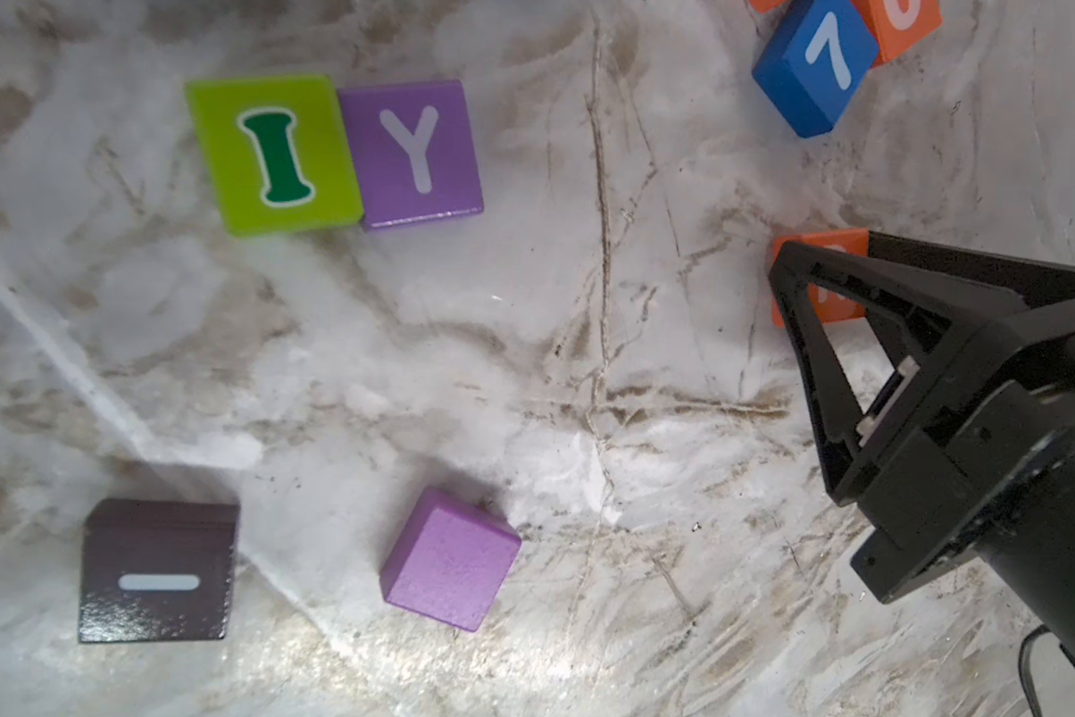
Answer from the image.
**How far into the scene is the plain purple cube @ (450, 561), counting from the camera? Round it. Answer in a sentence.**
The plain purple cube @ (450, 561) sits 0.17 m from the camera.

**Tell me the width of the plain purple cube @ (450, 561) in the real world. Round it. Answer in a sentence.**
To fit around the plain purple cube @ (450, 561), the fingers should spread 0.03 m.

